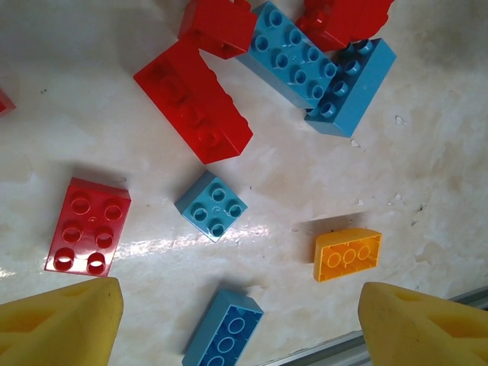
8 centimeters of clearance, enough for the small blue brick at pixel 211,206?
yep
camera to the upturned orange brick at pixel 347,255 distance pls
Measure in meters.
Depth: 0.246 meters.
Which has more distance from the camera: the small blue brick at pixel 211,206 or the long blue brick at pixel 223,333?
the long blue brick
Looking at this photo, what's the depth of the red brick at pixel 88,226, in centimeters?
Somewhere near 15.7 centimeters.
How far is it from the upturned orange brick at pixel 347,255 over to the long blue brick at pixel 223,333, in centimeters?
I get 11.6 centimeters.
